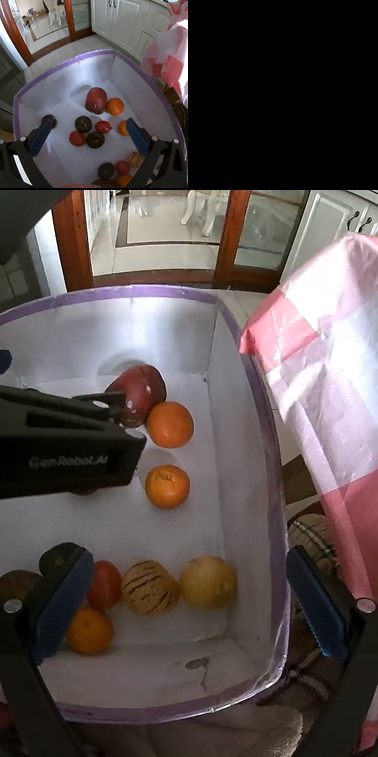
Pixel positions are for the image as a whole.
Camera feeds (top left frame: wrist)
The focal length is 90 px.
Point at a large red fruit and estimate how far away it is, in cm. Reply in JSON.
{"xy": [96, 101], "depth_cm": 21.3}
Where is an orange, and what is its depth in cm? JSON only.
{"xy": [115, 106], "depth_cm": 21.3}
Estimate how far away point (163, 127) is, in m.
0.139
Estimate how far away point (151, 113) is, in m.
0.167
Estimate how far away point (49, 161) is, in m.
0.142
